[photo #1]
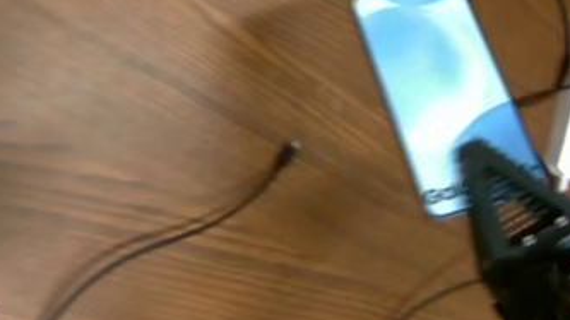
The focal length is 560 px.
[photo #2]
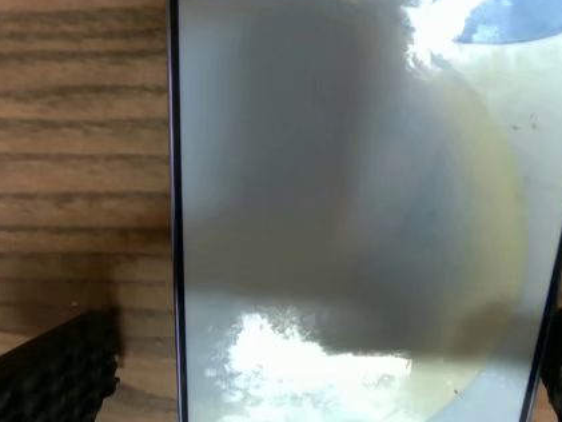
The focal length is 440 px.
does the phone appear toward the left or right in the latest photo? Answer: Right
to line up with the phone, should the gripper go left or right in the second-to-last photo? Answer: Right
